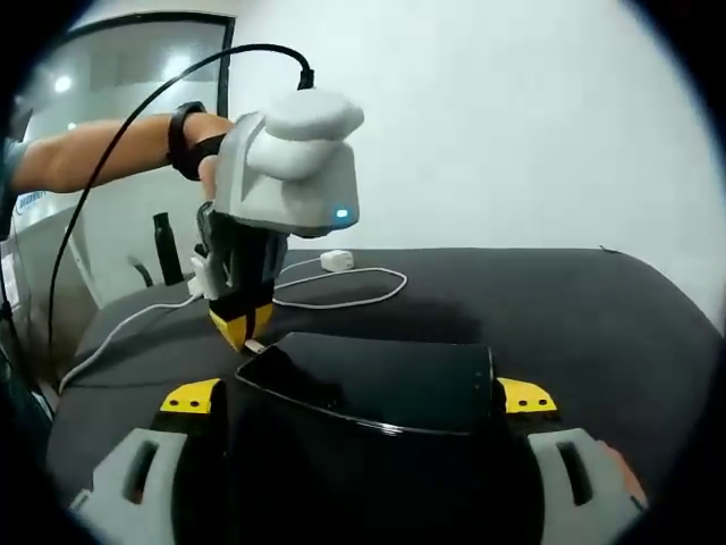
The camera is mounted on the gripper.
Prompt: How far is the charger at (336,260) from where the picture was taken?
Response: From where the picture was taken, the charger at (336,260) is about 16.6 inches away.

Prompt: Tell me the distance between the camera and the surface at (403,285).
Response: The surface at (403,285) lies at roughly 11.8 inches from the camera.

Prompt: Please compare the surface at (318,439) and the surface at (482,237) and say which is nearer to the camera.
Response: Of the surface at (318,439) and the surface at (482,237), nearest the camera position is the surface at (318,439).

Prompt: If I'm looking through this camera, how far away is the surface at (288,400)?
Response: The surface at (288,400) has a depth from the camera of 4.7 inches.

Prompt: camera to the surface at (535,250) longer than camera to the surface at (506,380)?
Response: Yes.

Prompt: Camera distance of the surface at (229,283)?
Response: The surface at (229,283) has a depth from the camera of 5.8 inches.

